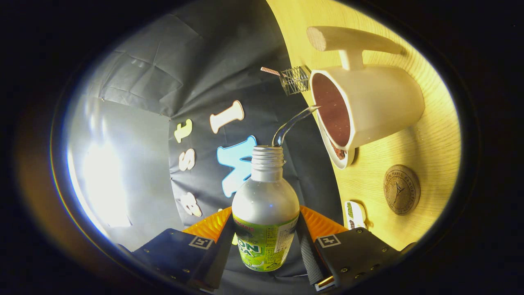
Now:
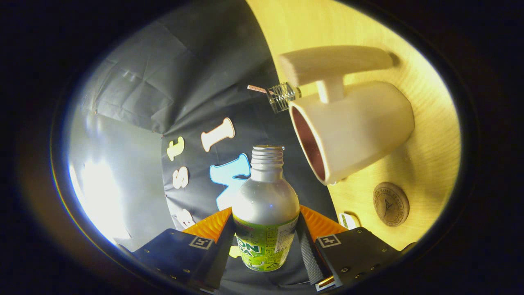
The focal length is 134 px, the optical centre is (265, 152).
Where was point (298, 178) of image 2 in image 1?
[306, 163]
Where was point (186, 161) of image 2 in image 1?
[194, 143]
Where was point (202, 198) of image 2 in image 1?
[207, 180]
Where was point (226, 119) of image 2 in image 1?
[235, 102]
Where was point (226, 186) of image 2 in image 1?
[232, 168]
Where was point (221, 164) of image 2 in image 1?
[229, 146]
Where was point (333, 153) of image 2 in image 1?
[358, 110]
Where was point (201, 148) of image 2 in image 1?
[209, 130]
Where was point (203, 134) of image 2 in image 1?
[211, 116]
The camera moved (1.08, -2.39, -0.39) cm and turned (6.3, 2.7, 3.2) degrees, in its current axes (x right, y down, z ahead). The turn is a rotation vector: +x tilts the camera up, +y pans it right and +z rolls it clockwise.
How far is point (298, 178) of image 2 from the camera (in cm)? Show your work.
Same point in image 1: (306, 163)
Lens distortion: small
Corrected for the turn = (306, 163) rotated by (-6.3, -2.7, -3.2) degrees = (301, 176)
Disparity in x = 301 - 298 = 3 px, too small to triangulate
Depth by eye: about 58.4 cm
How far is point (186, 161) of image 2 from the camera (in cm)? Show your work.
Same point in image 1: (194, 143)
Lens distortion: too large to triangulate
Depth by eye: about 87.5 cm
